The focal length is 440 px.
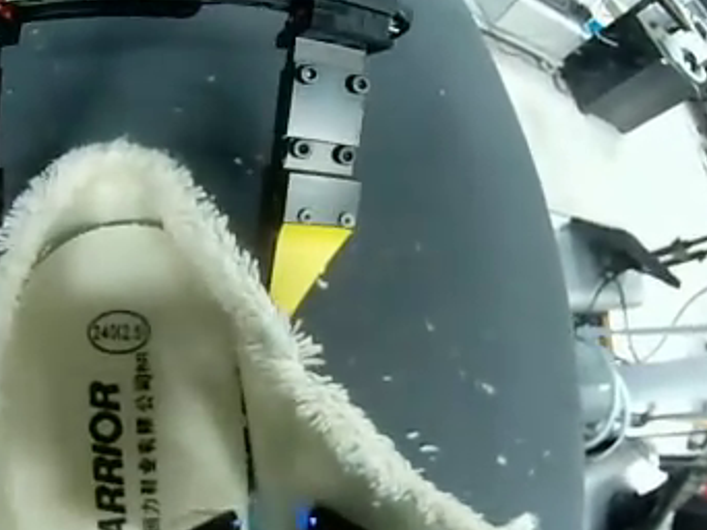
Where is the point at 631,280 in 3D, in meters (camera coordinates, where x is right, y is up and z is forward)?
(0.744, 0.004, 1.000)

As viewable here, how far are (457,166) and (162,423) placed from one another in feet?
0.573

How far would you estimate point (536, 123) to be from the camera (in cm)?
163.9

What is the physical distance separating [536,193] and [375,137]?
10.6cm

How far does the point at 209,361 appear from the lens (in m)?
0.110

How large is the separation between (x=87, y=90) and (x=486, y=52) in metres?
0.246

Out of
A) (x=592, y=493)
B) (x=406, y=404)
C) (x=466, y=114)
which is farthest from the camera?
(x=592, y=493)

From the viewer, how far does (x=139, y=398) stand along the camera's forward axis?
0.100 m

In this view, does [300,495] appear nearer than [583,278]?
Yes

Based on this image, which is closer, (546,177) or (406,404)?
(406,404)

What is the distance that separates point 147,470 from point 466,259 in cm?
15.2

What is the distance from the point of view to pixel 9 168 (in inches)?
4.70

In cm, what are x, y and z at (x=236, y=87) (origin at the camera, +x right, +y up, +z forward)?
(-4.5, 7.6, 17.0)

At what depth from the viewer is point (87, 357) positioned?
9.7 cm

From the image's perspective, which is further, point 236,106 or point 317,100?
point 236,106

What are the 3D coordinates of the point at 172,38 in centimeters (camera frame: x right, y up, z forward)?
(-7.3, 10.6, 16.6)

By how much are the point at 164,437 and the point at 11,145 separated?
12.3 cm

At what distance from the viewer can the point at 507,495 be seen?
0.167 m

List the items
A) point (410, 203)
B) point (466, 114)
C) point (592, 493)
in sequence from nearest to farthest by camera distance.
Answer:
point (410, 203)
point (466, 114)
point (592, 493)

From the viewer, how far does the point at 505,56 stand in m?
1.724

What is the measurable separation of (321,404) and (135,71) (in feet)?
0.497

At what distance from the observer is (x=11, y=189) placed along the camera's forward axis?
0.387 feet

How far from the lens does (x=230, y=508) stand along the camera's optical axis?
0.322 feet
